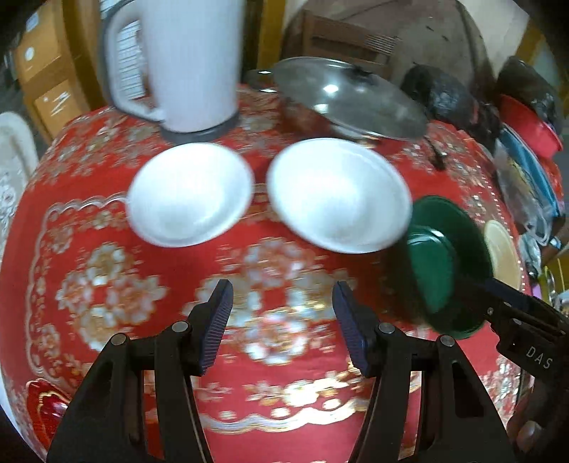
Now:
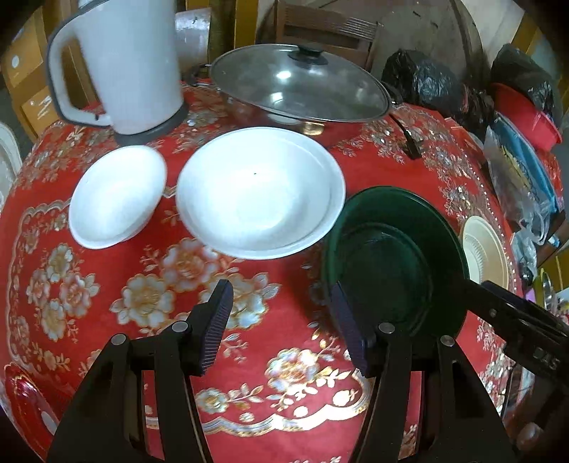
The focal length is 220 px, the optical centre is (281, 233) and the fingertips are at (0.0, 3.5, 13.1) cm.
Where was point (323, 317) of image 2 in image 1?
[392, 311]
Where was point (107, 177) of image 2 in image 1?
[174, 173]
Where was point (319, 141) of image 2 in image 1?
[380, 155]
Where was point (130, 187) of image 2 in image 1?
[202, 185]
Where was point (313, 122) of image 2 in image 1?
[371, 137]
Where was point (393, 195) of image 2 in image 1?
[438, 203]
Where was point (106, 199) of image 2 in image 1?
[175, 196]
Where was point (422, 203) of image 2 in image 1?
[457, 210]
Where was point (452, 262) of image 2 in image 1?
[481, 259]
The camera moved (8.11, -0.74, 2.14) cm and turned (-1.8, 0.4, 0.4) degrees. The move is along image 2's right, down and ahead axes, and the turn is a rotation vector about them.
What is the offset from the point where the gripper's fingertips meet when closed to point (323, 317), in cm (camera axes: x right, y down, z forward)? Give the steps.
Match in image 1: (392, 311)
Lens distortion: too large to triangulate
Estimated depth ~ 19.8 cm
Right of the camera ~ 4.0 cm
Down from the camera ~ 8.1 cm
From the fingertips = (right, down, depth) - fingertips = (4.0, 8.1, 19.8) - (0.0, 3.5, 13.1) = (4.0, 4.6, 6.7) cm
Between the fingers? no
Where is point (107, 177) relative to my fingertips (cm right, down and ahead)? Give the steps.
Match in image 1: (174, 173)
Lens distortion: too large to triangulate
Estimated depth ~ 19.6 cm
Right of the camera ~ -21.0 cm
Down from the camera ~ -6.7 cm
From the fingertips = (right, down, depth) - fingertips = (-21.0, -6.7, 19.6) - (0.0, 3.5, 13.1) = (-21.0, -10.2, 6.5) cm
Between the fingers? no
